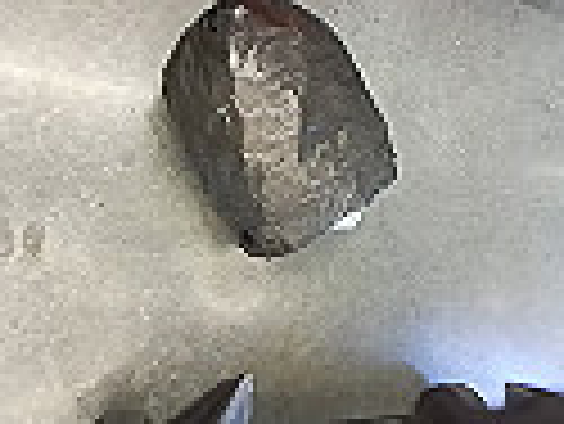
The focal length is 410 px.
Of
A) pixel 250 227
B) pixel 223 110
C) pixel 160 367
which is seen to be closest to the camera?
pixel 223 110

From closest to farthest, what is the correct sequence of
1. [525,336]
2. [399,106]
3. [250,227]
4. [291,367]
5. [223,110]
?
[223,110], [250,227], [291,367], [399,106], [525,336]

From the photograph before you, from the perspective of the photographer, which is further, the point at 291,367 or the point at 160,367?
the point at 291,367

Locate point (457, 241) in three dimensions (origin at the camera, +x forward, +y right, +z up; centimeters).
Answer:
(91.2, 40.2, -6.7)

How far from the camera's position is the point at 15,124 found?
59.6 centimetres

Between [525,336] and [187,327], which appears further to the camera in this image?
[525,336]

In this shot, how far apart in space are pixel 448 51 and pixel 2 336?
1.016 metres

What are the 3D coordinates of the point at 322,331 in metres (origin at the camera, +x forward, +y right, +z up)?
(0.747, 0.075, -0.219)

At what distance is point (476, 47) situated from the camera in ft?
3.249

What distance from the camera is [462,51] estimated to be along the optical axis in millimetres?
968

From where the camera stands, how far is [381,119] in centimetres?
63.6

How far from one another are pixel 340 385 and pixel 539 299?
618mm

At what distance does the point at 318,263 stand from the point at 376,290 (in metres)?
0.144

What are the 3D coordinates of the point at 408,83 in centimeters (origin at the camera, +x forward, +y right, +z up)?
(88.7, 27.9, 28.4)

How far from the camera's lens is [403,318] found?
827 mm

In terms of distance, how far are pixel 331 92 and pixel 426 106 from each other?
42.5 cm

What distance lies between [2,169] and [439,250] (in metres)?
0.804

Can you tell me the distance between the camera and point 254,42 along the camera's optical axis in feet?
1.714

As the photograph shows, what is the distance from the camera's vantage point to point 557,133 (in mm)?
1105

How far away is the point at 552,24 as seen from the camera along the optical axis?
3.729ft

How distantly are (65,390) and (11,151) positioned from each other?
341 millimetres

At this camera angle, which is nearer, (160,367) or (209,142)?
(209,142)

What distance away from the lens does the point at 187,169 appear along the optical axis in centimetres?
67.9
